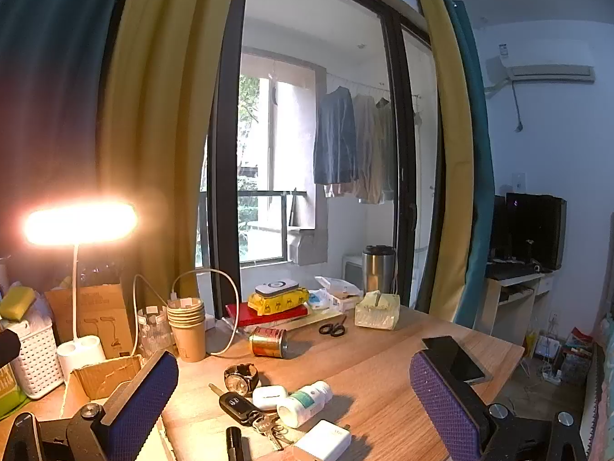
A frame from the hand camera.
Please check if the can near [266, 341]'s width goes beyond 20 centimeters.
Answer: No
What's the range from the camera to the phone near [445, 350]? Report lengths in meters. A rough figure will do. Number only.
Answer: 0.48
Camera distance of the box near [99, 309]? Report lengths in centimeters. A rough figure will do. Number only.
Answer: 42
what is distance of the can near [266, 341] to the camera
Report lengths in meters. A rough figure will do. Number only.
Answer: 0.51
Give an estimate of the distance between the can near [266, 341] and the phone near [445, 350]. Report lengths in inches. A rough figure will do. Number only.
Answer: 14
